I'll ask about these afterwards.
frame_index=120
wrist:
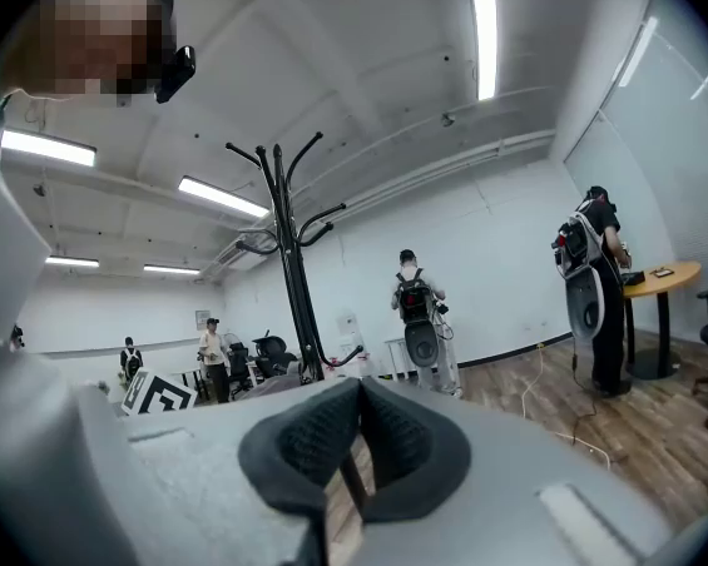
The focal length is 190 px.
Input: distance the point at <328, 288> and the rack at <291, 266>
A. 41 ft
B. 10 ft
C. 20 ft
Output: B
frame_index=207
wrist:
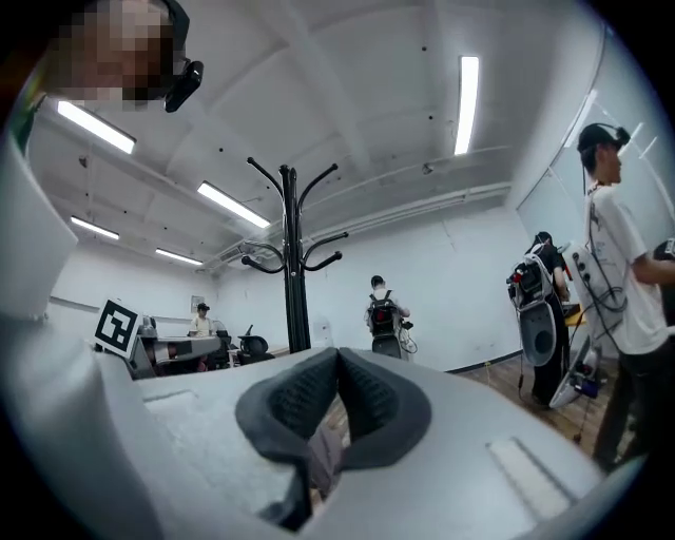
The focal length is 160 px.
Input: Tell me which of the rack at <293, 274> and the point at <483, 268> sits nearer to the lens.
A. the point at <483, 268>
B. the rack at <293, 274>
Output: B
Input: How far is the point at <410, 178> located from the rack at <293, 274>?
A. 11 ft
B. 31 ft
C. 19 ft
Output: A
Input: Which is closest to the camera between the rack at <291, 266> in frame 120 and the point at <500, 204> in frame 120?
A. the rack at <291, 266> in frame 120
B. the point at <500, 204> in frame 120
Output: A
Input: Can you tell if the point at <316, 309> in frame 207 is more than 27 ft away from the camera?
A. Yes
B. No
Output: B
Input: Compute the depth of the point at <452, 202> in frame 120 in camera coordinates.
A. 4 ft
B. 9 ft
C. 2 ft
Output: B
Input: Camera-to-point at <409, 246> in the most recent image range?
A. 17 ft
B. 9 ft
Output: B
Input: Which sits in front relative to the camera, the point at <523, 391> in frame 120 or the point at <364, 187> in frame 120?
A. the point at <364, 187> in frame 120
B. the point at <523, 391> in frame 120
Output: B
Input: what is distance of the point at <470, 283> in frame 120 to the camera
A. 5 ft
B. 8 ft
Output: B
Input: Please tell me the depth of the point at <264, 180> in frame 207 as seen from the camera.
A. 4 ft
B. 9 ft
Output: B
